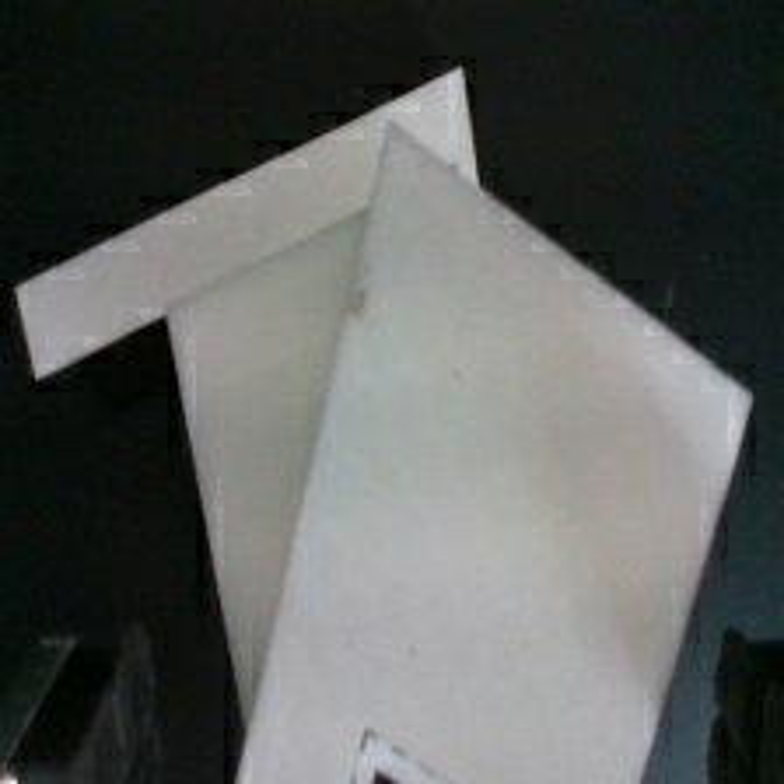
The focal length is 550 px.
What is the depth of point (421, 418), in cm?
7.5
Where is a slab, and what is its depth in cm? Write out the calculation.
Position in the image: (519, 481)
Opposite edges: (317, 456), (705, 547)
Size in pixels = sqrt((705 - 317)**2 + (547 - 456)**2) = 399 px
True size ~ 5.4 cm
Depth = focal length * true size / size in pixels = 550 * 5.4 / 399 = 7.4 cm
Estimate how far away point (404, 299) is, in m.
0.073
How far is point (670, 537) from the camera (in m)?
0.076
